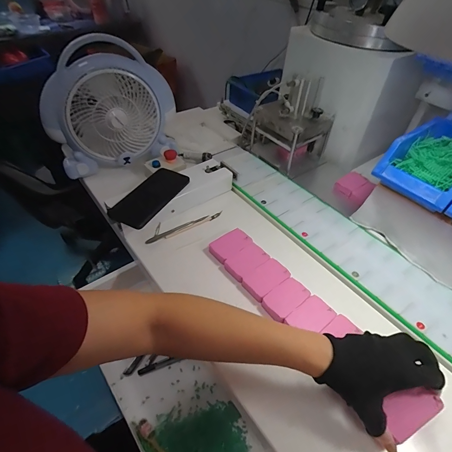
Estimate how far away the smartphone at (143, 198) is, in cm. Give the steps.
Edge pixels: (118, 222), (180, 173)
Actual size across the view ≈ 15.2 cm
Apparent size = √((180 - 118)² + (222 - 173)²) = 79 px
Focal length ≈ 300 px
Depth = focal length × actual size / apparent size = 300 × 15.2 / 79 = 57.7 cm
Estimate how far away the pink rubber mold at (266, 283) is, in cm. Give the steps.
Edge pixels: (248, 292), (281, 264)
Actual size across the view ≈ 7.0 cm
Apparent size = √((281 - 248)² + (292 - 264)²) = 43 px
Depth = focal length × actual size / apparent size = 300 × 7.0 / 43 = 48.8 cm
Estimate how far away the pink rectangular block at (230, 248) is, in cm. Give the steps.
Edge pixels: (213, 256), (244, 232)
Actual size across the view ≈ 7.1 cm
Apparent size = √((244 - 213)² + (256 - 232)²) = 39 px
Depth = focal length × actual size / apparent size = 300 × 7.1 / 39 = 54.6 cm
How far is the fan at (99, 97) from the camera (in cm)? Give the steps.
Edge pixels: (90, 33), (90, 175)
Actual size across the view ≈ 30.8 cm
Apparent size = 175 - 33 = 142 px
Depth = focal length × actual size / apparent size = 300 × 30.8 / 142 = 65.1 cm
